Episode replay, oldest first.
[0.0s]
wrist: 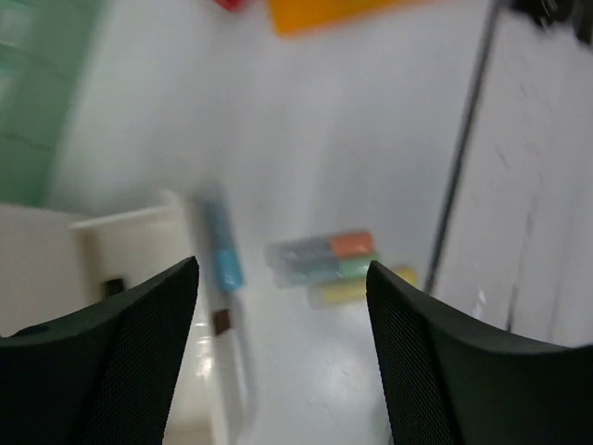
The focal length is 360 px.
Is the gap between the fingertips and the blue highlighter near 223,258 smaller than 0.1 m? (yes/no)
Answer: No
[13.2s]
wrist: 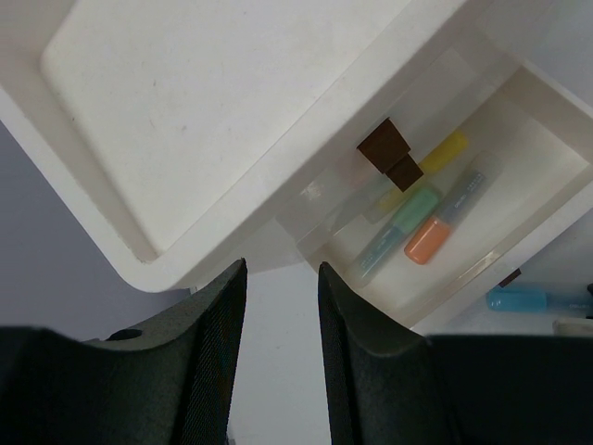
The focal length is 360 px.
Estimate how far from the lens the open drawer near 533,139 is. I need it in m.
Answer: 0.33 m
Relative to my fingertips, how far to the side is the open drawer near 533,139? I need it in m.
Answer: 0.22 m to the right
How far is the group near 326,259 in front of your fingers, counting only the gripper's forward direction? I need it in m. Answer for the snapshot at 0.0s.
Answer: 0.14 m
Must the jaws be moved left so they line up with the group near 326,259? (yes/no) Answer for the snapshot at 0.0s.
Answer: No
